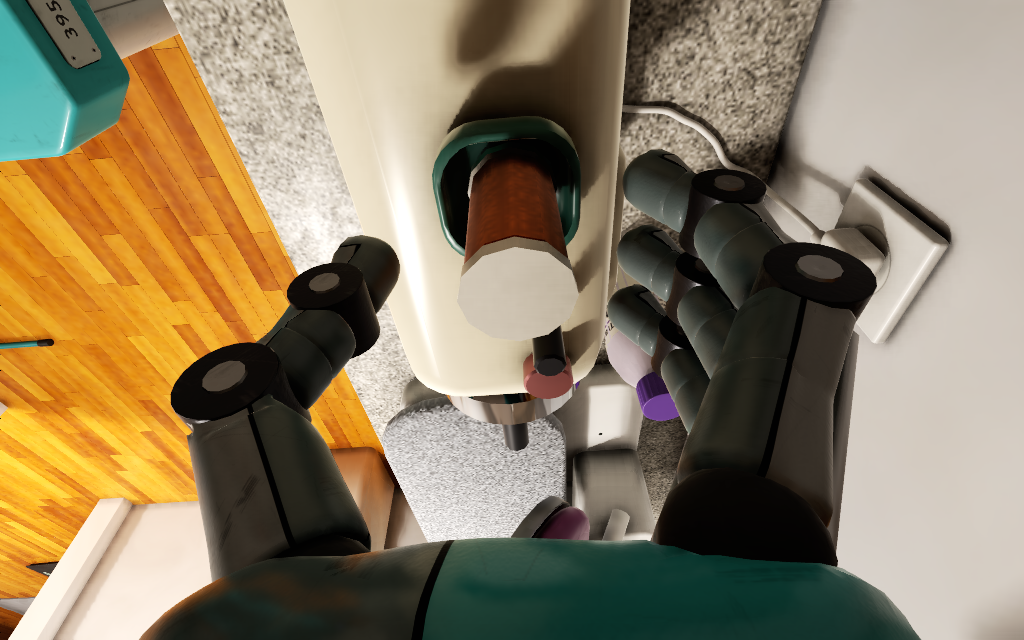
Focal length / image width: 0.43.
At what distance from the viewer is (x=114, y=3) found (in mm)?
490

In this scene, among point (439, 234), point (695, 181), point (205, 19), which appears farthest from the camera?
point (205, 19)

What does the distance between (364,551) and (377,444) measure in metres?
2.427

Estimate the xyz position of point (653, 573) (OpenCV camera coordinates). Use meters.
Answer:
(0.011, 0.020, 0.037)

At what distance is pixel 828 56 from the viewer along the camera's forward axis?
1.177ft

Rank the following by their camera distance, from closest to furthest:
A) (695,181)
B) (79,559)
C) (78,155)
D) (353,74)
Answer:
(695,181)
(353,74)
(78,155)
(79,559)

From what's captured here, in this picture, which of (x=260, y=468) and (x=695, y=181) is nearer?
(x=260, y=468)

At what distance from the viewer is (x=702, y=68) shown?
386mm

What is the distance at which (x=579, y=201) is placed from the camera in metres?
0.141

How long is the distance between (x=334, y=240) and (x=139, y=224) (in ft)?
4.579

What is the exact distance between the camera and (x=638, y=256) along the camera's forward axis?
112mm

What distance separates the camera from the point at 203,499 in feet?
0.222

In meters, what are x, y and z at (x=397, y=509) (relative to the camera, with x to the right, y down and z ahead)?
(-0.628, 1.040, 2.540)

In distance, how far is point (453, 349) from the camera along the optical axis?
0.204 m

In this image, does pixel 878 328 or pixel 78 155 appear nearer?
pixel 878 328

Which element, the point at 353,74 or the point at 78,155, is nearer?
the point at 353,74

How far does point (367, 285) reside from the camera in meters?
0.107

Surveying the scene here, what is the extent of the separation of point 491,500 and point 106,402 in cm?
222.8

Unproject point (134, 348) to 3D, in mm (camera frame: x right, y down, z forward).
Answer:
(-1489, 112, 1826)

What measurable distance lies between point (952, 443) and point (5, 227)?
2223mm

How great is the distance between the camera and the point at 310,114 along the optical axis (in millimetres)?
403

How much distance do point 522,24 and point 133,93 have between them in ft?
5.067

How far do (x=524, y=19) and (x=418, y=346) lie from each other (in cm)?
13.2
